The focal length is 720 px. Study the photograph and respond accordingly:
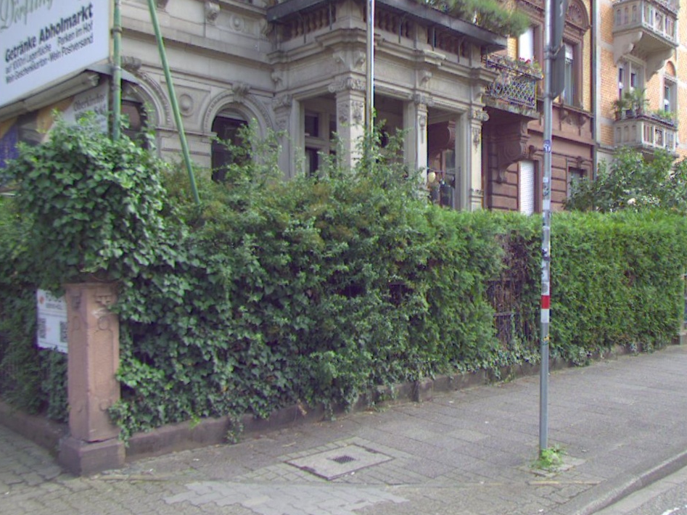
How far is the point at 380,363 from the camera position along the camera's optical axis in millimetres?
7076

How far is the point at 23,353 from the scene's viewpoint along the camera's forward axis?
19.1 feet

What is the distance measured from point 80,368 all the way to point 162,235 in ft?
3.54

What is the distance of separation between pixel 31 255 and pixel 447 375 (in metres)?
4.49

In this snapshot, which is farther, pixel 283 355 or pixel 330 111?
pixel 330 111

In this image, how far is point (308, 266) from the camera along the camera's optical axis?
6.31 m

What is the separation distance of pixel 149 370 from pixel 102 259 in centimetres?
91

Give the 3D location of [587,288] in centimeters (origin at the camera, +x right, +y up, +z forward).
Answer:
(336, -40, 984)

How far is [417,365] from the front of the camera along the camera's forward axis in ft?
24.5

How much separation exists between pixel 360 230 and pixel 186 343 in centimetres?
206

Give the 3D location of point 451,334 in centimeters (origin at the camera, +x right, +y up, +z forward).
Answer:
(118, -81, 781)

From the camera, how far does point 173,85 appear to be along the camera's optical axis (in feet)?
18.9

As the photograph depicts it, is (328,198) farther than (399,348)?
No

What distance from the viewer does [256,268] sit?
5.84m

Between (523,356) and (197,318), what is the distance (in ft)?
15.5

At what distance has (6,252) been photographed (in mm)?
5650

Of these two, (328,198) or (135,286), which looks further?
(328,198)

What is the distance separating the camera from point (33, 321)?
5.68 meters

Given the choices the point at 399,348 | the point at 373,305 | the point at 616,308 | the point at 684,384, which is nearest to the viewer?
the point at 373,305

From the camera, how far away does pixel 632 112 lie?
76.5 feet

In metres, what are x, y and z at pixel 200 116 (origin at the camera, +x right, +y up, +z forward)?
(-2.51, 2.39, 12.72)

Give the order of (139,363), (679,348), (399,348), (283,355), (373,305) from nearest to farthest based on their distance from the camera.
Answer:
(139,363)
(283,355)
(373,305)
(399,348)
(679,348)

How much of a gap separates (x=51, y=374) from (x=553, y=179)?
18001 mm
